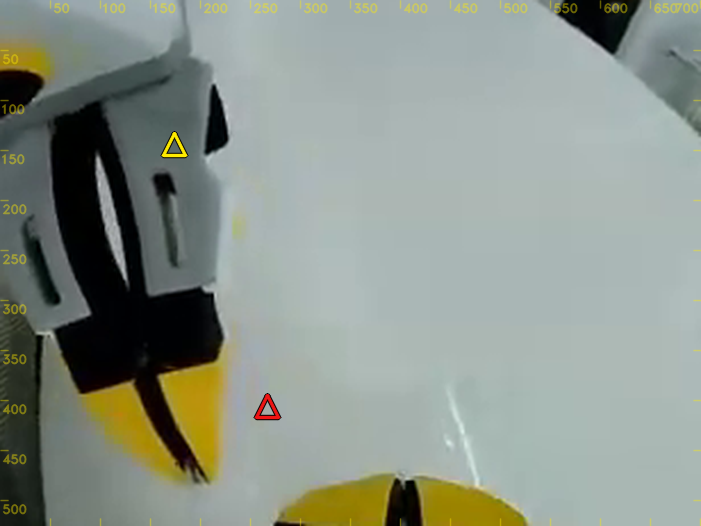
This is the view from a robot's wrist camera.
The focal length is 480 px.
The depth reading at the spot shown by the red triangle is 271mm.
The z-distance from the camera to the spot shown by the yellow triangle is 126mm.
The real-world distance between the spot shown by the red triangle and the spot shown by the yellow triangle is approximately 186mm.
